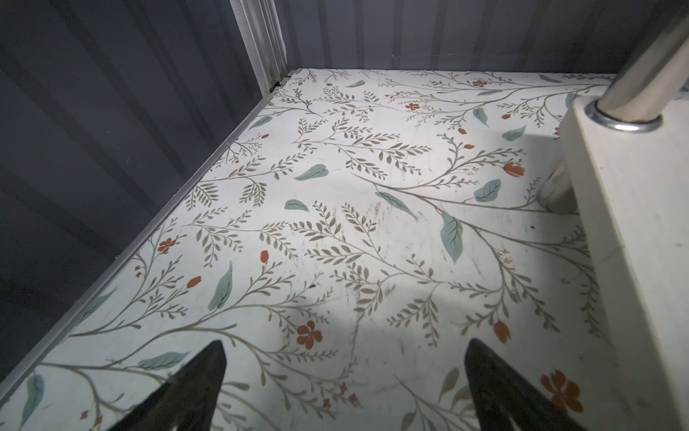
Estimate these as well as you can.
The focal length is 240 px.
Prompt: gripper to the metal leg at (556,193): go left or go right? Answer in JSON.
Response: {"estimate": "right"}

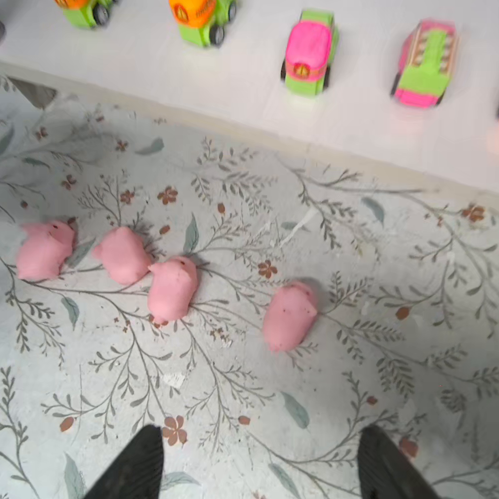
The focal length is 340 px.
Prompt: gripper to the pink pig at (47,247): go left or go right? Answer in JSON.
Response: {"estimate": "left"}

